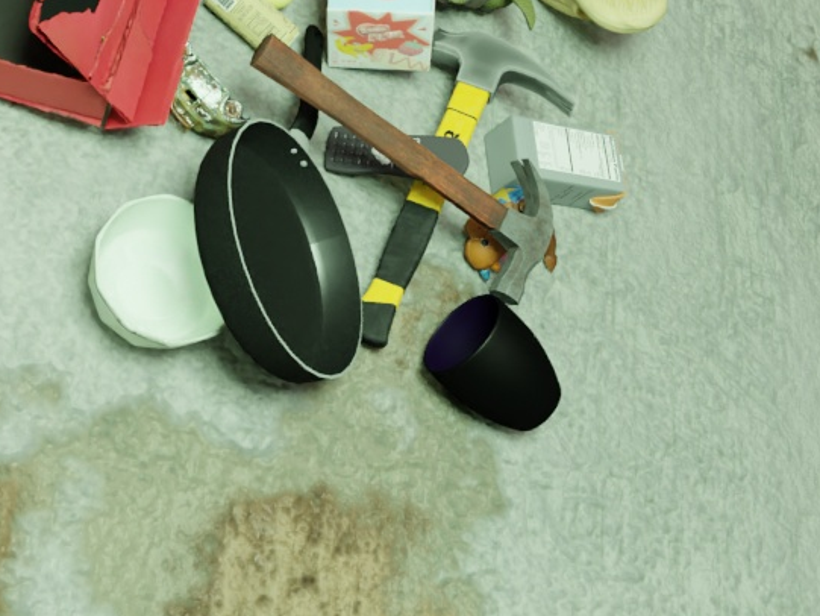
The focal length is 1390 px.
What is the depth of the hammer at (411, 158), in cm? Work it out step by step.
Edge pixels: (269, 37), (527, 280)
Real size parallel to the image plane ≈ 28.9 cm
Apparent size = √((527 - 269)² + (280 - 37)²) = 354 px
Depth = focal length × real size / apparent size = 1390 × 28.9 / 354 = 113.5 cm
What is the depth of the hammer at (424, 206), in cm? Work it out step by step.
Edge pixels: (560, 91), (362, 342)
Real size parallel to the image plane ≈ 27.7 cm
Apparent size = √((560 - 362)² + (342 - 91)²) = 320 px
Depth = focal length × real size / apparent size = 1390 × 27.7 / 320 = 120.3 cm
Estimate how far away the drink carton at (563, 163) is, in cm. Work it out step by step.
Edge pixels: (486, 150), (624, 178)
Real size parallel to the image plane ≈ 13.2 cm
Apparent size = √((624 - 486)² + (178 - 150)²) = 141 px
Depth = focal length × real size / apparent size = 1390 × 13.2 / 141 = 130.1 cm
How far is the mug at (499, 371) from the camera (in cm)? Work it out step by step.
Edge pixels: (447, 315), (539, 426)
Real size parallel to the image plane ≈ 12.1 cm
Apparent size = √((539 - 447)² + (426 - 315)²) = 144 px
Depth = focal length × real size / apparent size = 1390 × 12.1 / 144 = 116.8 cm
